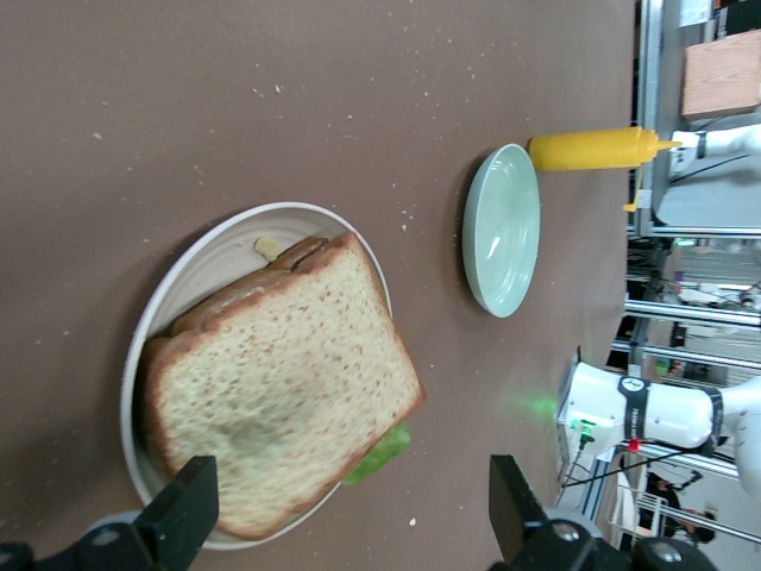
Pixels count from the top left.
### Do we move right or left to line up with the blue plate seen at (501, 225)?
right

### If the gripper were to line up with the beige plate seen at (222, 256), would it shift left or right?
left

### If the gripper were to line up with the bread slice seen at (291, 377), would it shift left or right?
left

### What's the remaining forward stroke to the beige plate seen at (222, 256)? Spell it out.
nine centimetres

